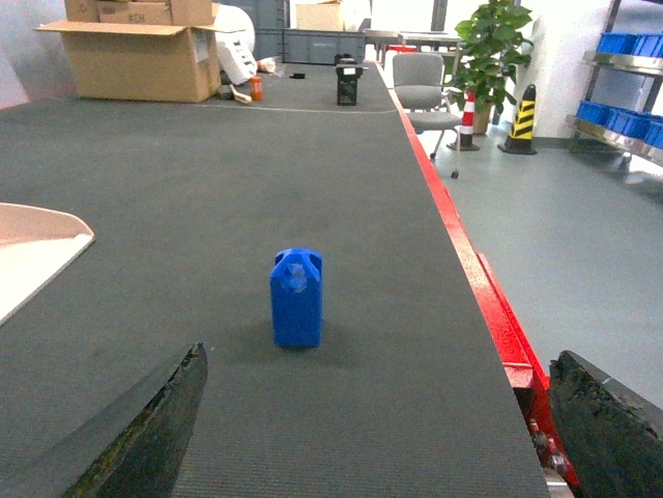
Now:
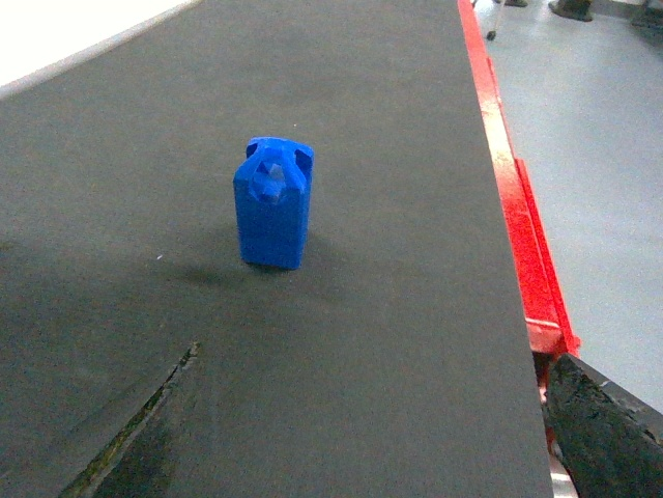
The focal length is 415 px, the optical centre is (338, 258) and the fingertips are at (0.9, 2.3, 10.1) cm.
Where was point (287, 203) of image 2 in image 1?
[308, 290]
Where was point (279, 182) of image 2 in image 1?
[300, 279]
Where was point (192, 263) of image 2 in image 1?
[237, 350]
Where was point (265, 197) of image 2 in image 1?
[292, 289]
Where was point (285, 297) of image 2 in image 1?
[311, 366]
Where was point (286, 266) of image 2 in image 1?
[310, 344]
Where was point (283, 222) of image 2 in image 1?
[305, 308]
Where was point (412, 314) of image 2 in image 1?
[412, 368]
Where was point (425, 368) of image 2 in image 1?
[426, 405]
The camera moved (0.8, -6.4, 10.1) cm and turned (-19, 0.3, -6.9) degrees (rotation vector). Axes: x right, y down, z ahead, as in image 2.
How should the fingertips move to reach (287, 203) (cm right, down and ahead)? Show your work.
Match in image 1: (308, 290)
Lens distortion: small
Without the rotation = (308, 290) rotated by (19, -0.3, 6.9) degrees = (310, 146)
Parallax in y = 146 - 203 = -57 px
Pixels from centre = 146 - 258 = -112 px
Depth = (focal length × move down - pixels from centre × move ahead) / parallax = (415 × (-6.4) - (-112) × 10.1) / (-57) = (-2656 - (-1131.2)) / (-57) = -1524.8 / (-57) = 26.8 cm
Right of the camera = (x - centre x) × depth / focal length = (287 - 338) × 26.8 / 415 = -3.3 cm
Down from the camera = (y - centre y) × depth / focal length = (203 - 258) × 26.8 / 415 = -3.6 cm
From the fingertips = (right, down, depth) - fingertips = (-3.3, -3.6, 26.8) - (0.9, 2.3, 10.1) = (-4.2, -5.9, 16.7) cm
Between the fingers? no
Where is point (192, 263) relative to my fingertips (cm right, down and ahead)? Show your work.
Match in image 1: (237, 350)
Lens distortion: small
Without the rotation = (237, 350) rotated by (19, -0.3, 6.9) degrees = (234, 198)
Parallax in y = 198 - 263 = -65 px
Pixels from centre = 198 - 258 = -60 px
Depth = (focal length × move down - pixels from centre × move ahead) / parallax = (415 × (-6.4) - (-60) × 10.1) / (-65) = (-2656 - (-606)) / (-65) = -2050 / (-65) = 31.5 cm
Right of the camera = (x - centre x) × depth / focal length = (192 - 338) × 31.5 / 415 = -11.1 cm
Down from the camera = (y - centre y) × depth / focal length = (263 - 258) × 31.5 / 415 = 0.4 cm
From the fingertips = (right, down, depth) - fingertips = (-11.1, 0.4, 31.5) - (0.9, 2.3, 10.1) = (-12.0, -1.9, 21.4) cm
Between the fingers? no
